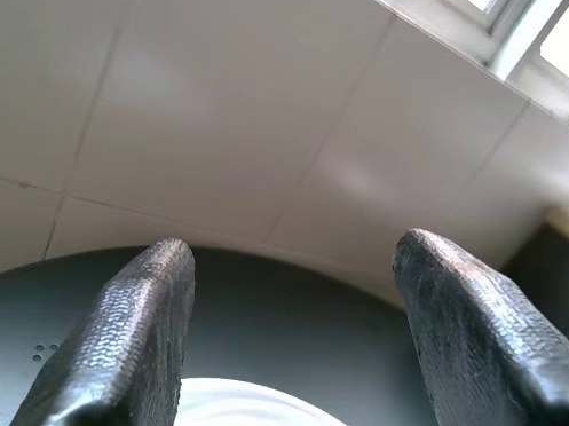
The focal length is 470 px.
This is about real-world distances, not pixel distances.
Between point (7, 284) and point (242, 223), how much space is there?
22.6 cm

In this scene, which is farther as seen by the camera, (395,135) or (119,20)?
(395,135)

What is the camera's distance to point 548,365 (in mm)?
61

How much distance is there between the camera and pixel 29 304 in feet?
0.925

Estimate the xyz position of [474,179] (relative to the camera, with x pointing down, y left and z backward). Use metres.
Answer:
(-0.039, -0.219, -0.552)

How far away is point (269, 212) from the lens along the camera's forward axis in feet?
1.536

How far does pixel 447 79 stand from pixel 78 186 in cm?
35.6

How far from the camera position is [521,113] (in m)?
0.528

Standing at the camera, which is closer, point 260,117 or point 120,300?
point 120,300

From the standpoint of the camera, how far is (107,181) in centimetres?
38.9

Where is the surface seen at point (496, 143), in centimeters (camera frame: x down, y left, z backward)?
(-7.7, -23.5, -53.3)

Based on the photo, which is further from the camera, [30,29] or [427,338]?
[30,29]

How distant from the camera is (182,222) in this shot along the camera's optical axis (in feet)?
1.441

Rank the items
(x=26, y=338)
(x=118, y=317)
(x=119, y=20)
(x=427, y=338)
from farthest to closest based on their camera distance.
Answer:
(x=119, y=20) > (x=26, y=338) > (x=427, y=338) > (x=118, y=317)

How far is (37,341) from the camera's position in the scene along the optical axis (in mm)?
260

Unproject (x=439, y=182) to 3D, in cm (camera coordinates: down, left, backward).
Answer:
(-3.4, -17.2, -53.3)

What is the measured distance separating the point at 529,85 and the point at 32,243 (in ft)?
2.015

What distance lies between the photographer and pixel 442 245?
9.2 cm

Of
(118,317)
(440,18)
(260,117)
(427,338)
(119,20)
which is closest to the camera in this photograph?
(118,317)

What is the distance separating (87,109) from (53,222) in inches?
4.34

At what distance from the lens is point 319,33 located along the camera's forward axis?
0.386 metres

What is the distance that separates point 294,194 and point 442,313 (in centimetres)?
38.7

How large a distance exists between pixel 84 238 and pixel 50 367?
38.3 centimetres
